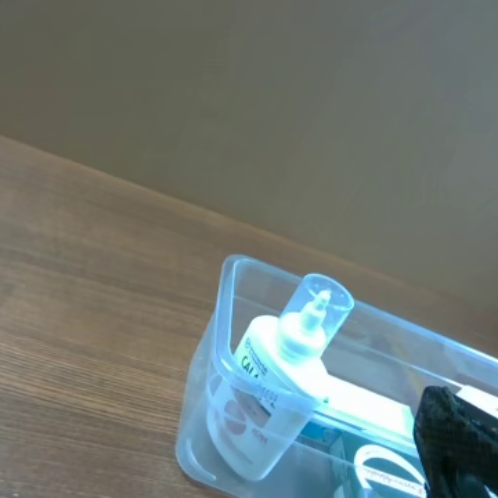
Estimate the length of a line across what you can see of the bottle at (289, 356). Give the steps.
Physical size: about 12.2 cm
Edge pixels: (230, 464), (332, 279)
Size in the image = sqrt((332 - 230)^2 + (464 - 279)^2) = 211 px
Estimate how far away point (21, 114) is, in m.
0.559
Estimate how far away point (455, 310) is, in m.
0.682
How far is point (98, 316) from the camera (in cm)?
36.6
